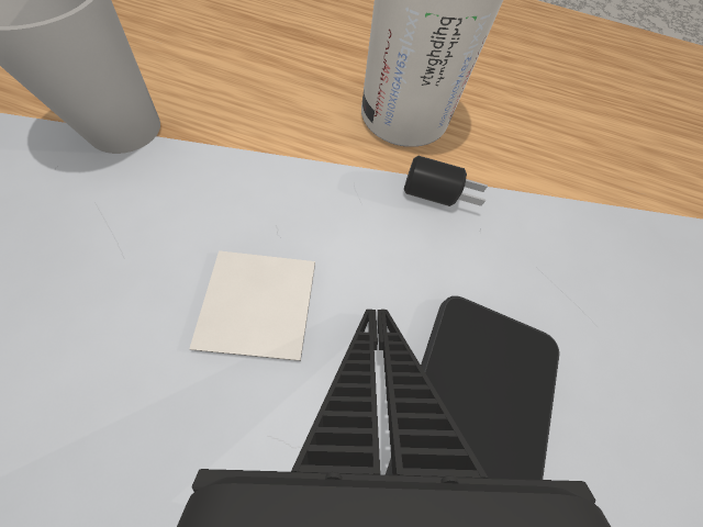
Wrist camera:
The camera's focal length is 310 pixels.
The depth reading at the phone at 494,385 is 168 millimetres.
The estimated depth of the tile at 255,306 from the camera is 180 millimetres.
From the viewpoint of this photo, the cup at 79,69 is 165 millimetres away.
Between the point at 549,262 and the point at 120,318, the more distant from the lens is the point at 549,262.
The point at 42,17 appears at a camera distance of 185 millimetres.
